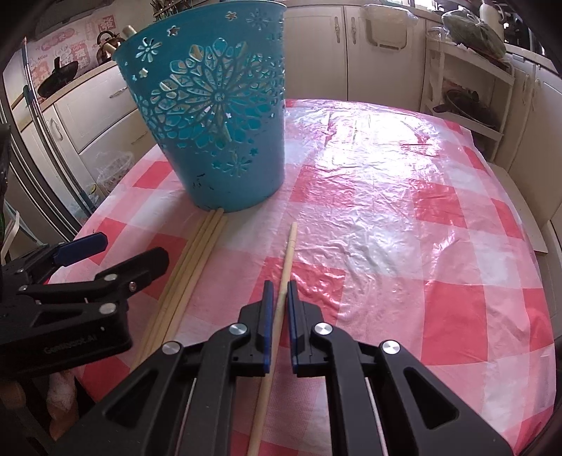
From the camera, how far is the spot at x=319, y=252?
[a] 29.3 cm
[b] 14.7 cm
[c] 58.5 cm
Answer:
b
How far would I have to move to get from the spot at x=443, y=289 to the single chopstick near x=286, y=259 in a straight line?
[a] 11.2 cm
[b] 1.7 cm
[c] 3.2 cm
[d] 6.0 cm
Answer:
a
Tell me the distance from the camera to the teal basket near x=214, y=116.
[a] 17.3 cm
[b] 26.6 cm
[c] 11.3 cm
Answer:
c
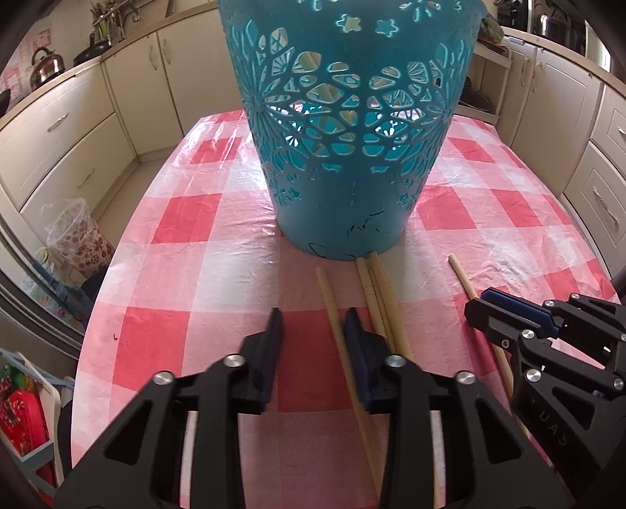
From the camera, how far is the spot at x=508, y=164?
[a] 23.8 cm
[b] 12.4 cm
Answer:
a
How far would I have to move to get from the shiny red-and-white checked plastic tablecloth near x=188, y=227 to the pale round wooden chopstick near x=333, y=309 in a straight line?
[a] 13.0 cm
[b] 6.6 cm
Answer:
a
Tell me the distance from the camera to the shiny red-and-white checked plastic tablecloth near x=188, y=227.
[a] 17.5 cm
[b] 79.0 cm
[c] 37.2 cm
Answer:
a
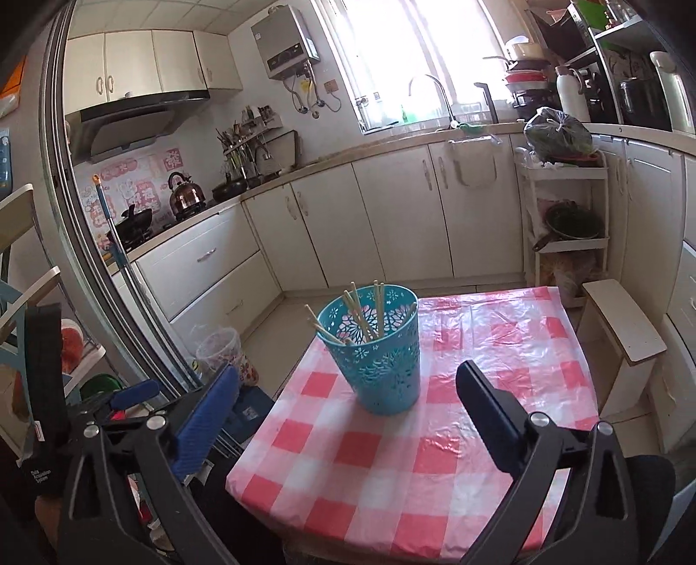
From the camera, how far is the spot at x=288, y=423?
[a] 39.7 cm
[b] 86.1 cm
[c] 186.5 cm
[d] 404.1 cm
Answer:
a
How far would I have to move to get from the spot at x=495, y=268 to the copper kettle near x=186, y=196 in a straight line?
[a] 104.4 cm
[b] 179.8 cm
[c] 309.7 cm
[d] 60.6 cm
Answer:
b
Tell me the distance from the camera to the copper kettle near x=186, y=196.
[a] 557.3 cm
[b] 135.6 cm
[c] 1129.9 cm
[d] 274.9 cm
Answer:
b
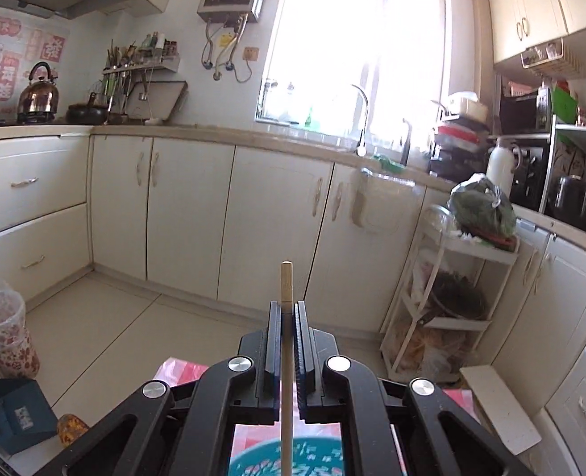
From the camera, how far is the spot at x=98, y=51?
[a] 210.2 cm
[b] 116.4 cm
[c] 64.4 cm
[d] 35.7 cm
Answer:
b
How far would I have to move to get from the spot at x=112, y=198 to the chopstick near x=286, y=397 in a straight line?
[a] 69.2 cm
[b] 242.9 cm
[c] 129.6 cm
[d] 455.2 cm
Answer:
c
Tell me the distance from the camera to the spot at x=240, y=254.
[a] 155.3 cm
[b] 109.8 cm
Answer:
b
